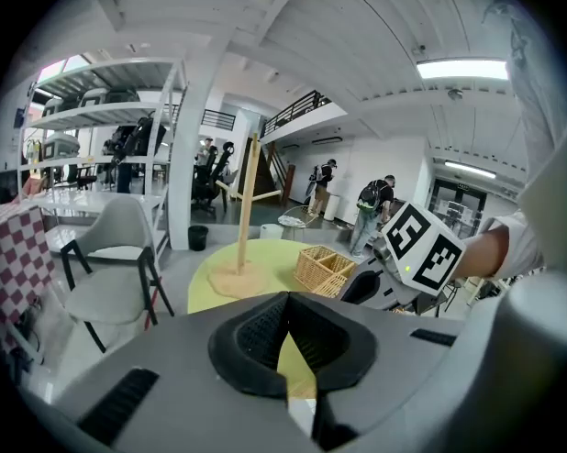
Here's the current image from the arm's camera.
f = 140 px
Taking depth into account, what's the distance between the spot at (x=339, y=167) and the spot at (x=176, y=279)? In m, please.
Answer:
Just about 4.40 m.
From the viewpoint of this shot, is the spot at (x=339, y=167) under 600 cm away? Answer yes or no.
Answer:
Yes
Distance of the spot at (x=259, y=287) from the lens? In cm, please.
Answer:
About 33 cm.
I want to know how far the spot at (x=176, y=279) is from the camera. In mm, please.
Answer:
It's 1106 mm away.
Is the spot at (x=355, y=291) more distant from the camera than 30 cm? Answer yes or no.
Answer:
No
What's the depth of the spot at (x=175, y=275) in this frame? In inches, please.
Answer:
45 in.
